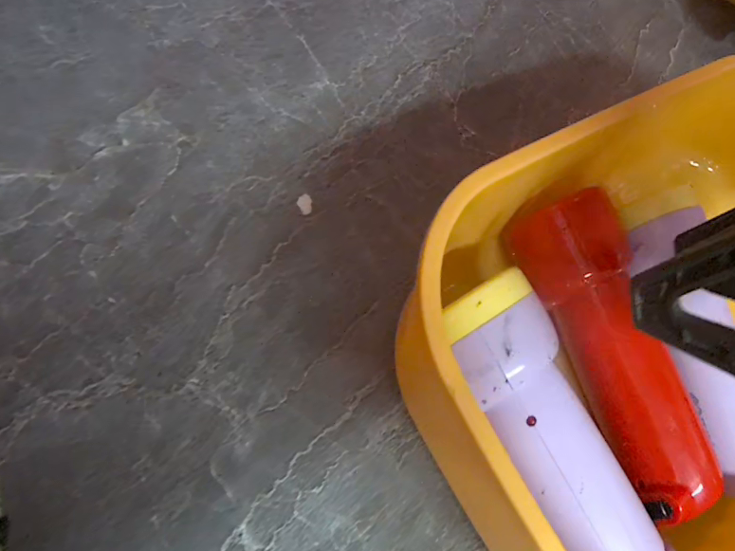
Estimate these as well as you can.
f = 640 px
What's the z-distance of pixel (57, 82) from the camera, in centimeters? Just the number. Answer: 24
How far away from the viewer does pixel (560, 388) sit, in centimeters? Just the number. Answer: 20
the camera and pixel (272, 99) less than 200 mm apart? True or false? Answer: False.
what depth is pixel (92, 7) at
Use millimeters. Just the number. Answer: 255
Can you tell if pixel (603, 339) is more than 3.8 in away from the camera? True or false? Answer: True.
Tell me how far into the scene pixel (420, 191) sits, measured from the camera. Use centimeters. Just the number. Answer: 26
